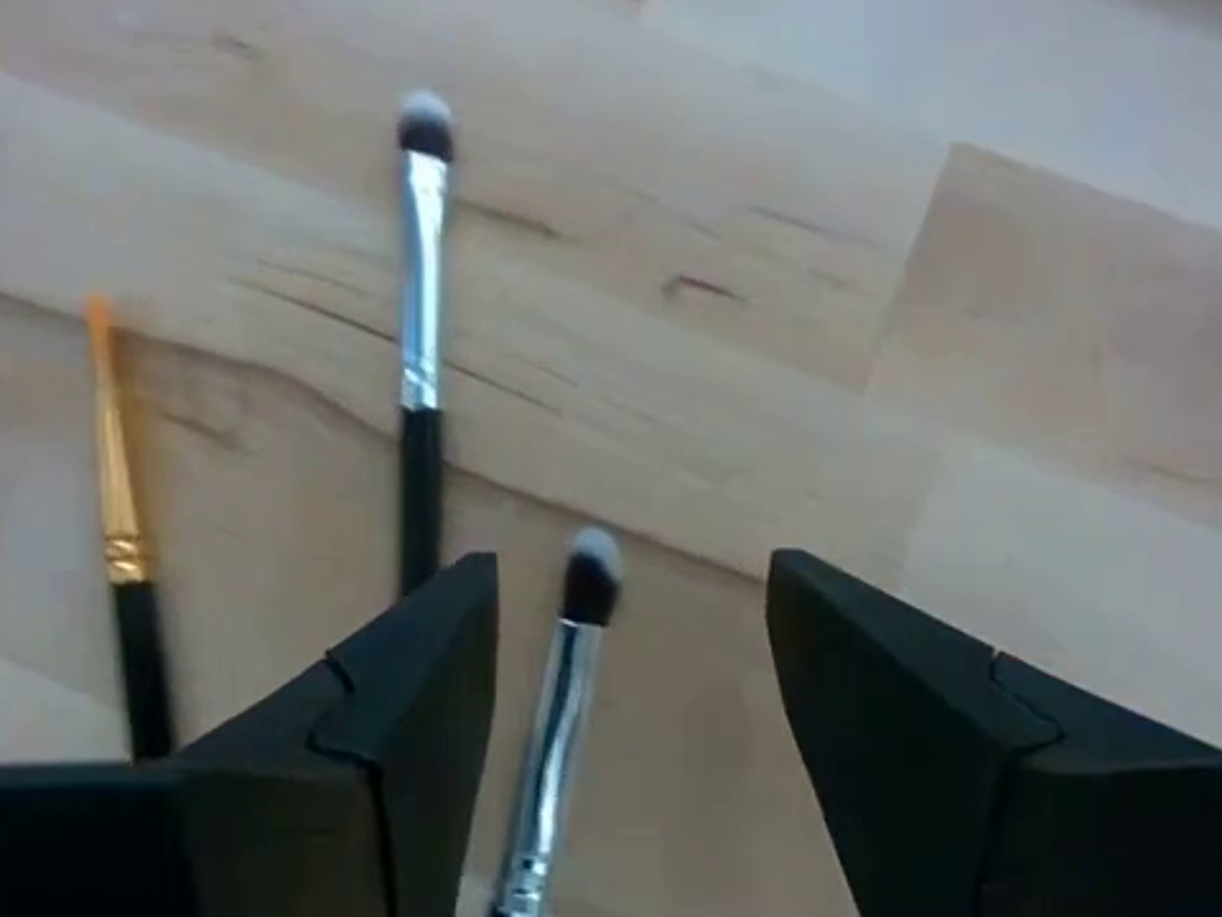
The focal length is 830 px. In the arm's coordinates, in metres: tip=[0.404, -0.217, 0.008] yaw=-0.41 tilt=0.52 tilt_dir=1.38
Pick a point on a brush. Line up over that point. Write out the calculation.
Brush: at (591, 587)
Spot straight below the gripper: (655, 589)
Error right in the image ≈ -0.009 m
Error up in the image ≈ 0.000 m
Image right, in the arm's axes = (cos(yaw), sin(yaw)) = (cos(-0.41), sin(-0.41)) = (0.917, -0.399)
Image up, in the arm's axes = (-sin(yaw), cos(yaw)) = (0.399, 0.917)
Move = error right × image right + error up × image up = -0.009 × (0.917, -0.399) + 0.000 × (0.399, 0.917) = (-0.008, 0.004) m
Goal = tip + move = (0.404, -0.217) + (-0.008, 0.004) = (0.396, -0.213) m
Distance to move = √((-0.008)² + 0.004²) = 0.009 m
Lined up before the move (within 0.02 m)? 0.009 < 0.02, so yes
